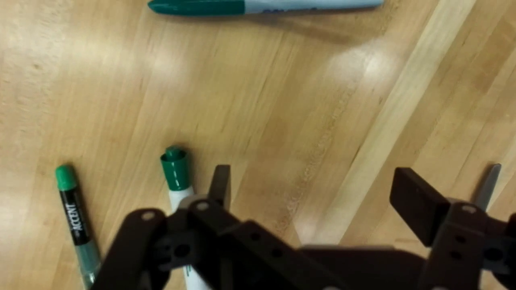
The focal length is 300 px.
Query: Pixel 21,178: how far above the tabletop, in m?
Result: Measured up from the tabletop, pixel 21,178 is at 0.000 metres.
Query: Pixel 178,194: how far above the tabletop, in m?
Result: Pixel 178,194 is 0.016 metres above the tabletop.
